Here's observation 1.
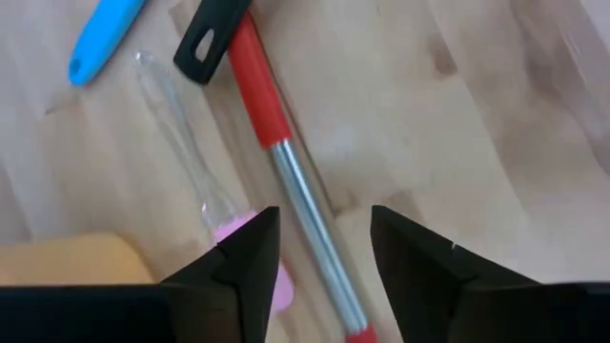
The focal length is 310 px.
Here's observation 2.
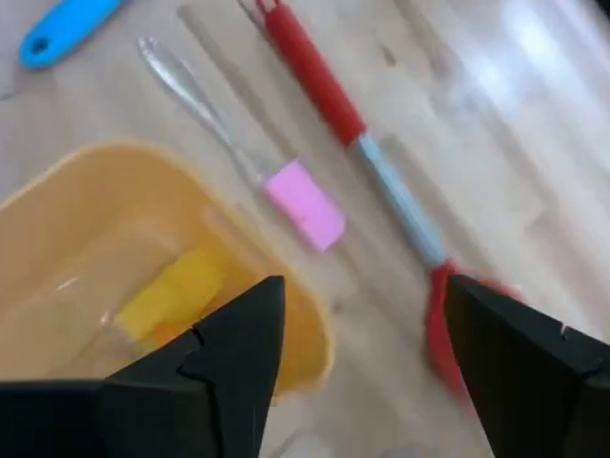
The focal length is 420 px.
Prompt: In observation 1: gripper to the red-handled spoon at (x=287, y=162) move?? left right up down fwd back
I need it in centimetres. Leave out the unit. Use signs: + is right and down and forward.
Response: -2.0, -0.1, 6.5

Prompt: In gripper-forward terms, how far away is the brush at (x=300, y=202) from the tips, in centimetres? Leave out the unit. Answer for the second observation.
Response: 17.4

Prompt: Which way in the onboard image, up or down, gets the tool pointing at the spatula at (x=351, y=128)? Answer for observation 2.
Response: up

